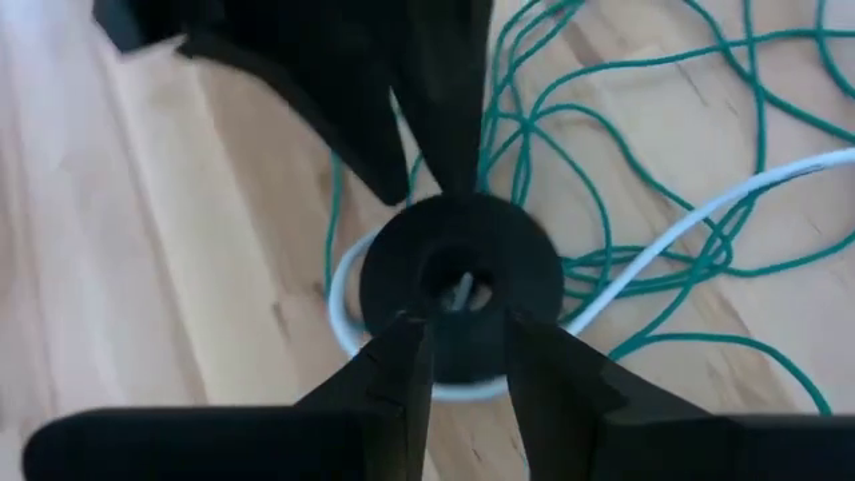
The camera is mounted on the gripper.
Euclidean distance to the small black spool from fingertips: 0.047 meters
